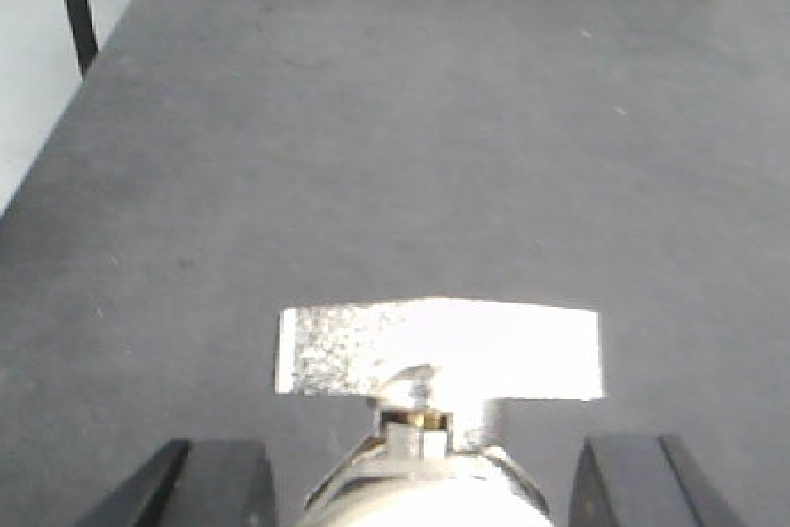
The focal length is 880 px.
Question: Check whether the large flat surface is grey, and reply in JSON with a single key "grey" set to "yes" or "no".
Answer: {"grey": "yes"}

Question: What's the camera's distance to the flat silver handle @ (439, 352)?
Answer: Depth: 12 cm.

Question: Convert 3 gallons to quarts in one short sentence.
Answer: 3 gallons is 12 quarts.

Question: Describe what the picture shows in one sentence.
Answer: A shiny silver metal object with a flat, bar-shaped top sits between two dark gripper fingers, with a plain dark surface behind it.

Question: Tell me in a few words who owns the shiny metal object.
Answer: Can't tell from the photo.

